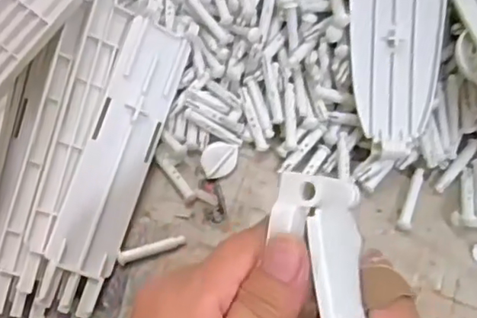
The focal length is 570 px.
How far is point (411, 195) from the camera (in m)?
0.33
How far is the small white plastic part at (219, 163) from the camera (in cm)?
34.1
